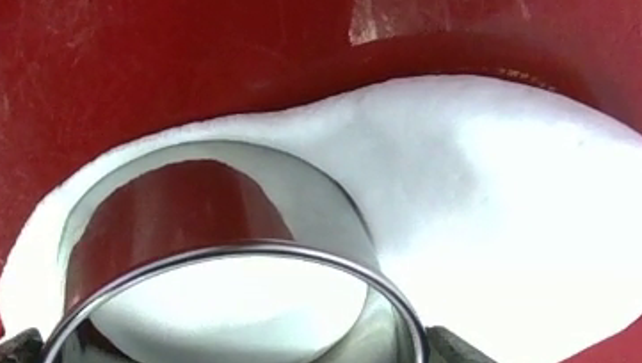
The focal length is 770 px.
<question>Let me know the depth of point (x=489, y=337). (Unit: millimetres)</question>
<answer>162 mm</answer>
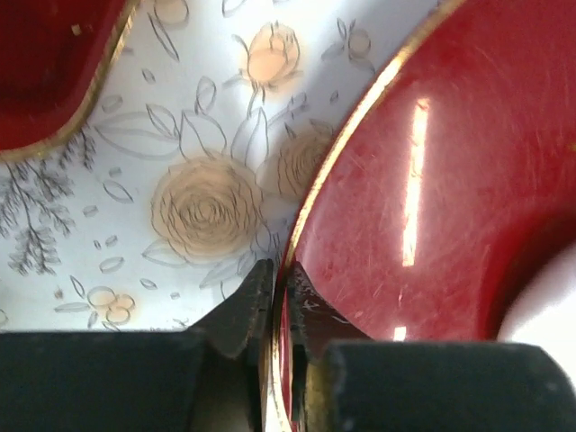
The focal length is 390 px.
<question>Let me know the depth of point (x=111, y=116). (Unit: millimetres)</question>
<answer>120 mm</answer>
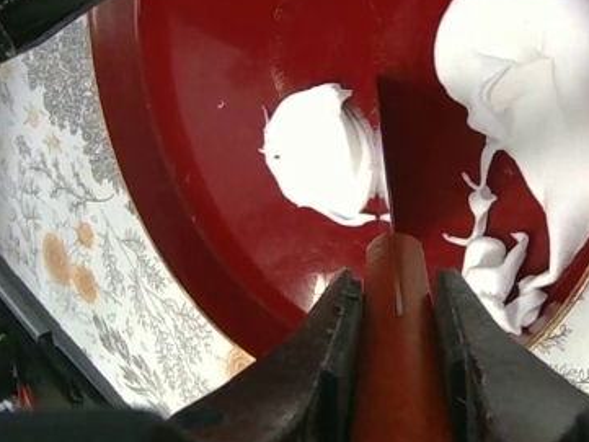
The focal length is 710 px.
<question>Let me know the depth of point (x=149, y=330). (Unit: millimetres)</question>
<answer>481 mm</answer>
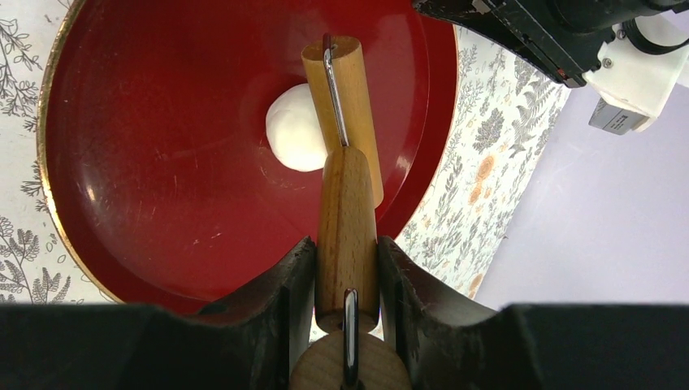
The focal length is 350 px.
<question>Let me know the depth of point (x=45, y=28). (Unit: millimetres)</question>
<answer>151 mm</answer>
